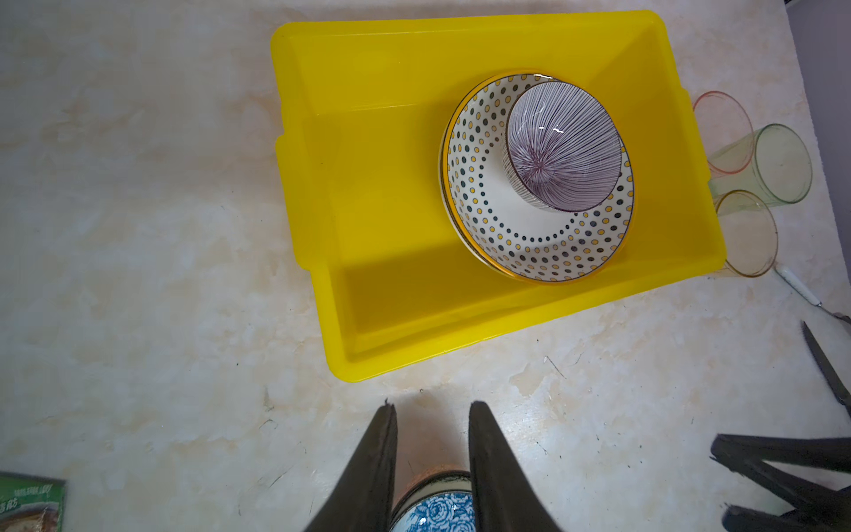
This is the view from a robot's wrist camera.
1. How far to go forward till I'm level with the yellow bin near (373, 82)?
10.3 inches.
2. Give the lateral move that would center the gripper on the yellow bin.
1.9 inches to the left.
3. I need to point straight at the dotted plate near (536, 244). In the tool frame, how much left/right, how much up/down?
4.5 inches to the right / 1.6 inches down.
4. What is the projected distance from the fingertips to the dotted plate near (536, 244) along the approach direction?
8.6 inches.
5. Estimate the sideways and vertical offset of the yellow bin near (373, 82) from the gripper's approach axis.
1.9 inches to the left / 3.9 inches up.
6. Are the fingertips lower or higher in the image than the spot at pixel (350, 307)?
Lower.
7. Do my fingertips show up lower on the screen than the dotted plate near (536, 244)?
Yes.
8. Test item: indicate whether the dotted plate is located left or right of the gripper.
Right.
